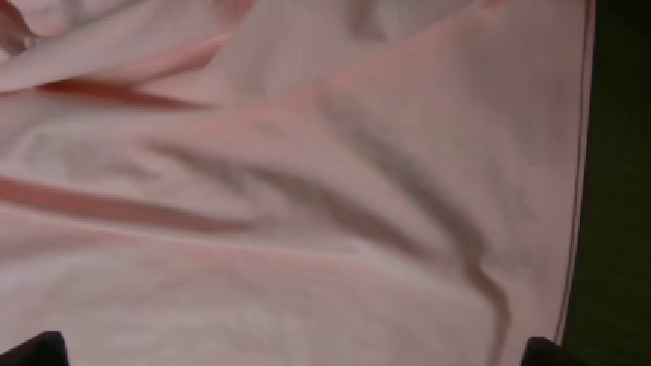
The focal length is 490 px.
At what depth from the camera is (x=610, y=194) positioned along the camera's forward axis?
20.9cm

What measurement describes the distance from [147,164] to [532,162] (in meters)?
0.186

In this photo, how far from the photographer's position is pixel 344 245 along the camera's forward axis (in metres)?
0.235

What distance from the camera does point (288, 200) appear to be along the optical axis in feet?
0.784

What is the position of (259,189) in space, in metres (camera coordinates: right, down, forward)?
(-0.033, 0.003, 0.242)

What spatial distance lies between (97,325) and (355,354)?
14.7 cm

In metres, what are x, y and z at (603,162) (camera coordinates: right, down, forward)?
(0.114, -0.008, 0.209)

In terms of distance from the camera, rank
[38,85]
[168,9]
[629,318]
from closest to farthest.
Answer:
[629,318]
[168,9]
[38,85]

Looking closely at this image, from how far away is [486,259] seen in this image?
8.71 inches

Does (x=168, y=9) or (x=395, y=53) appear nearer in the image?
(x=395, y=53)

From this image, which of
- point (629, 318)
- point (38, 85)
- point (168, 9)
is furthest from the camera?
point (38, 85)

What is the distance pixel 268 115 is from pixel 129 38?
0.087 metres

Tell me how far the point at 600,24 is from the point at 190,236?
208 mm

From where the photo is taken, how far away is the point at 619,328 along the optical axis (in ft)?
0.696

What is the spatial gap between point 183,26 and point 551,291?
212 mm

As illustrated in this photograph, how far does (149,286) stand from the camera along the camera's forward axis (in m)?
0.259

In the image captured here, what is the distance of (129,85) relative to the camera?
9.95 inches

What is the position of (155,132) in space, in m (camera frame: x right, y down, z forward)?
(-0.089, -0.026, 0.251)

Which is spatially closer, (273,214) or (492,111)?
(492,111)

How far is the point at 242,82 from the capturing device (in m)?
0.239

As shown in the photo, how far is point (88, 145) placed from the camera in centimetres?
26.1

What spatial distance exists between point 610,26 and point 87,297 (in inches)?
11.32
